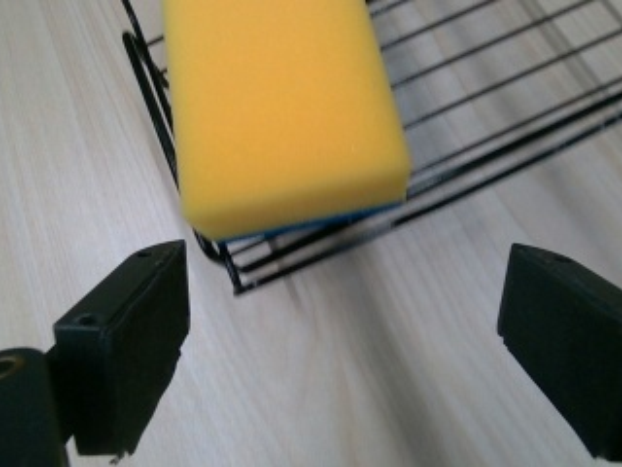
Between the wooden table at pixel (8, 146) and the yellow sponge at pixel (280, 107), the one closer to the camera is the yellow sponge.
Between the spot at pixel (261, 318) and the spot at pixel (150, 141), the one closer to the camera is the spot at pixel (261, 318).
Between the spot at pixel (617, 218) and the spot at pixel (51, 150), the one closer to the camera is the spot at pixel (617, 218).
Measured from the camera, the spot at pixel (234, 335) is 182 mm away.
